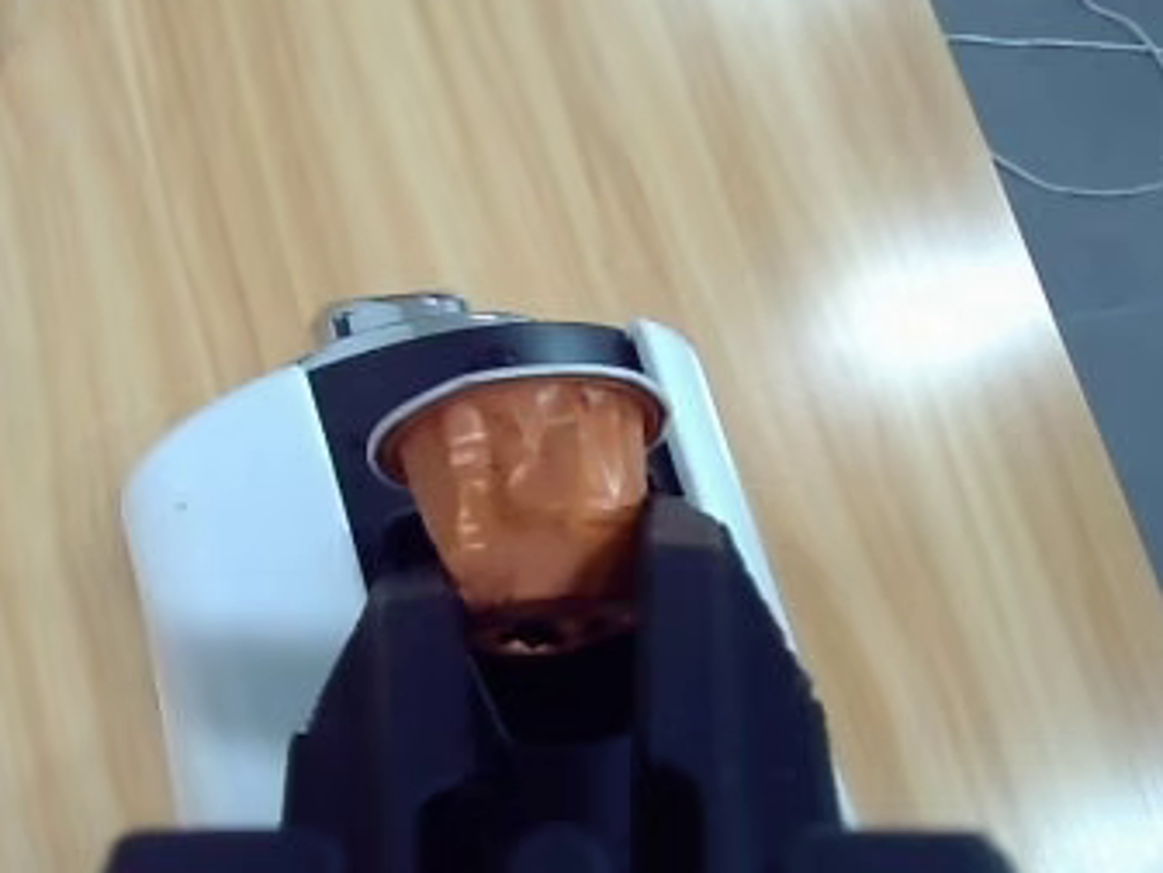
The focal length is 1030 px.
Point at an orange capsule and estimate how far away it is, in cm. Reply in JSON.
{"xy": [531, 483], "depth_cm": 10.9}
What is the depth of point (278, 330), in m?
0.363
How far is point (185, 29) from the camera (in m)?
0.379
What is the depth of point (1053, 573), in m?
0.443
